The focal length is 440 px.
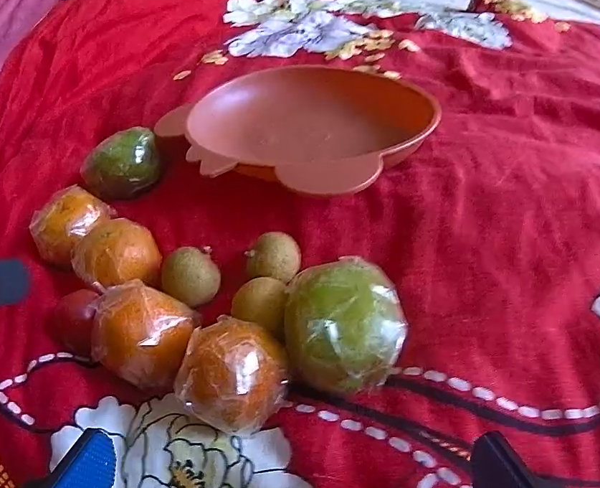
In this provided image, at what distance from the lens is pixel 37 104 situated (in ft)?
1.21

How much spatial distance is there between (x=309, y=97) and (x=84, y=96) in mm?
250

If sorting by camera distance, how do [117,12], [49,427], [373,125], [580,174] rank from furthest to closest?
[117,12]
[373,125]
[580,174]
[49,427]

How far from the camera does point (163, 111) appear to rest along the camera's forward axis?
314mm

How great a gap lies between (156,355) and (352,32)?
1.292ft

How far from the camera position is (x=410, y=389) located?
139 mm

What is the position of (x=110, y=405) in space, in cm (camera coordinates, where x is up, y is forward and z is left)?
(-6.1, 15.2, 7.5)

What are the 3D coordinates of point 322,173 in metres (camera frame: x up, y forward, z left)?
(0.031, 0.190, -0.010)

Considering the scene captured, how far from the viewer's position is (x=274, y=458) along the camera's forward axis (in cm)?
12.8

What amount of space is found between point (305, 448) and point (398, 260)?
0.292 feet

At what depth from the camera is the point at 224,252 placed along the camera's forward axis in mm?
203

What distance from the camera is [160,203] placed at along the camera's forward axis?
0.24 metres

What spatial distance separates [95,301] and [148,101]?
0.22 meters

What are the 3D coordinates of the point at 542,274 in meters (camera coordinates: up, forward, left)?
(-0.009, 0.162, -0.100)

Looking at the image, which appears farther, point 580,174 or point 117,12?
point 117,12

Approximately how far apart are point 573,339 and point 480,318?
0.127 feet

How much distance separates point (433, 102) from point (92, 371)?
22.4 cm

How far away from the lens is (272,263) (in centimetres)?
18.2

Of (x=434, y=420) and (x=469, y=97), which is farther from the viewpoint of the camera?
(x=469, y=97)

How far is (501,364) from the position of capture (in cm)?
13.9

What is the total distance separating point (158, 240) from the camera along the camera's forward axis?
216 mm

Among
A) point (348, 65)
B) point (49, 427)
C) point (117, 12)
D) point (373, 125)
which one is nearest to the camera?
point (49, 427)
